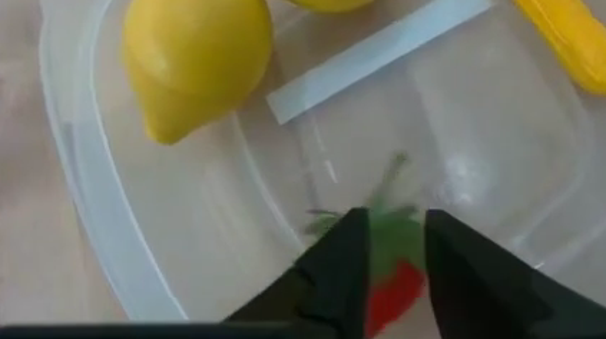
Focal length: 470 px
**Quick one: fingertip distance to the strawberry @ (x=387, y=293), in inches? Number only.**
1.8

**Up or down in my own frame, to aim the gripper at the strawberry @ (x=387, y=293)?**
down

